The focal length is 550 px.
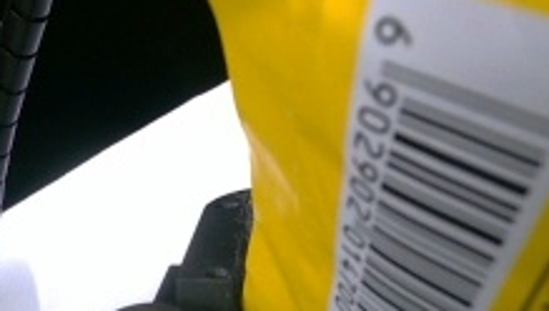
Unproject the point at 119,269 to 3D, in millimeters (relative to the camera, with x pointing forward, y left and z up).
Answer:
(312, 89, -66)

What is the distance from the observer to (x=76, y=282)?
12.45 inches

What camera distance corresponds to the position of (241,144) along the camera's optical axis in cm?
35.5

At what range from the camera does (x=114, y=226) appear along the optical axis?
0.340 meters

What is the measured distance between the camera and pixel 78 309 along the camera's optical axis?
0.984ft

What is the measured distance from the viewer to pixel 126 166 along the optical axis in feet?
1.257

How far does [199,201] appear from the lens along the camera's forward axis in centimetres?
32.9

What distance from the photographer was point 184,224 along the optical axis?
32.0 centimetres

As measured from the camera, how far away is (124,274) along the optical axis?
1.007 feet

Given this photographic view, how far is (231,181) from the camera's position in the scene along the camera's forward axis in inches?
13.08
